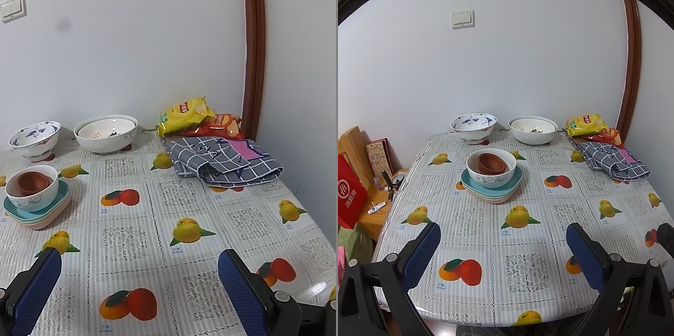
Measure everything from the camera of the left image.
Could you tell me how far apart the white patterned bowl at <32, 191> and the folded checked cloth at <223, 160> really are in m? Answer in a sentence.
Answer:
In the real scene, the white patterned bowl at <32, 191> and the folded checked cloth at <223, 160> are separated by 0.456 m, point to point.
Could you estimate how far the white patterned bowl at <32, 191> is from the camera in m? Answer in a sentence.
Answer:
Judging by eye, the white patterned bowl at <32, 191> is 0.373 m from the camera.
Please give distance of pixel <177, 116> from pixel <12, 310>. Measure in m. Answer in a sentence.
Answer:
The segment joining pixel <177, 116> and pixel <12, 310> has a length of 0.658 m.
